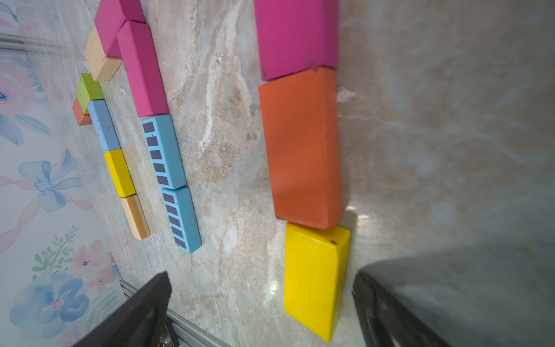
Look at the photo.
Input: move needed by the fingertips to reach the orange block at pixel (297, 98), gripper frame
(in cm) Reply in plain English.
Output: Getting the fingertips onto the orange block at pixel (297, 98) requires moving 1.2 centimetres to the right, 7.8 centimetres up and 1.8 centimetres forward.
Input: tcp to the tan block at pixel (131, 204) along the approach axis, how far
(in cm) Reply in plain English.
Output: Along where the gripper points, the separation between its tips and the tan block at pixel (131, 204) is 16.2 centimetres.
Input: How far am I from the magenta block at pixel (114, 18), measured at the fingertips? (in cm) Reply in plain English.
Output: The separation between the fingertips and the magenta block at pixel (114, 18) measures 20.8 centimetres.
Input: how far is the pink block at pixel (297, 27) in front of gripper along the direction its pointing
(in cm) Reply in plain English.
Output: Projected onto the approach axis, the distance from the fingertips to the pink block at pixel (297, 27) comes to 2.1 centimetres.
